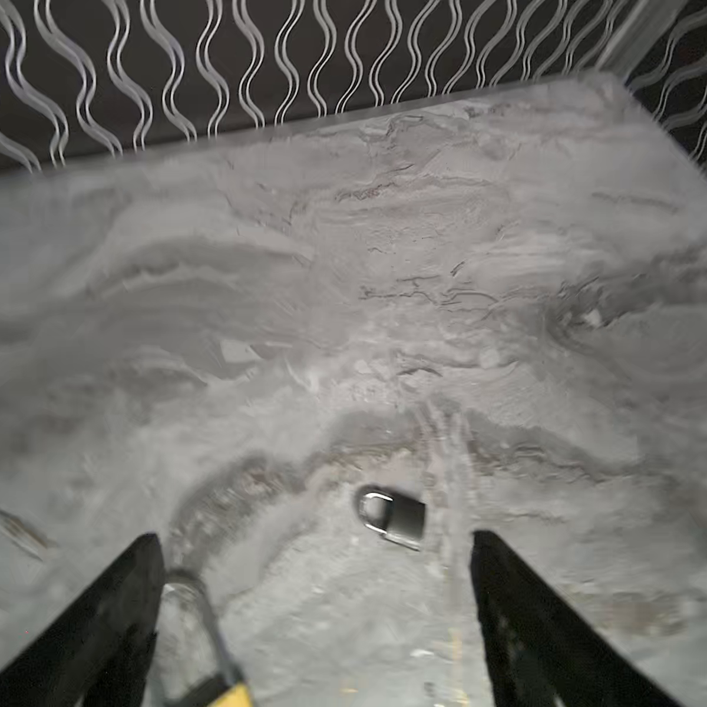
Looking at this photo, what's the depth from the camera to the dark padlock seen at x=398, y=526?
29.8 cm
